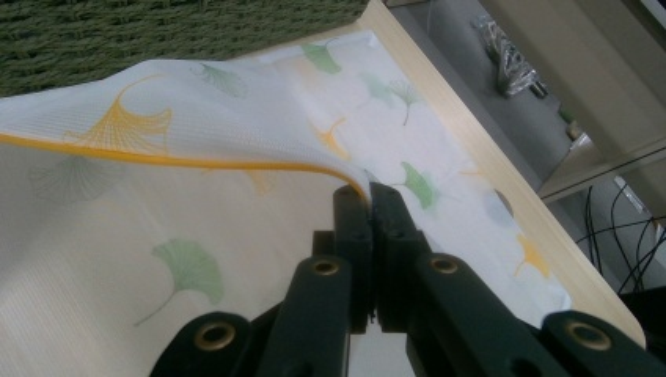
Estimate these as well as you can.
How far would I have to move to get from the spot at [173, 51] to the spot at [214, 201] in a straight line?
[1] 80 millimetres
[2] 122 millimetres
[2] 122 millimetres

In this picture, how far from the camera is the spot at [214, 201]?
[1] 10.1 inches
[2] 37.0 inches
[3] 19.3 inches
[1] 10.1 inches

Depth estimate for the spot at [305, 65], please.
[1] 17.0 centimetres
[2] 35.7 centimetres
[2] 35.7 centimetres

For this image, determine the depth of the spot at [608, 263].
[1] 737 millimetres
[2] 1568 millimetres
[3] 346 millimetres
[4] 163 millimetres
[2] 1568 millimetres

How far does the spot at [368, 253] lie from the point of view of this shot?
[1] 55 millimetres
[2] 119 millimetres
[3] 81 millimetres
[3] 81 millimetres

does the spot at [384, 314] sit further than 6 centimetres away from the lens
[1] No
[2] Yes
[2] Yes

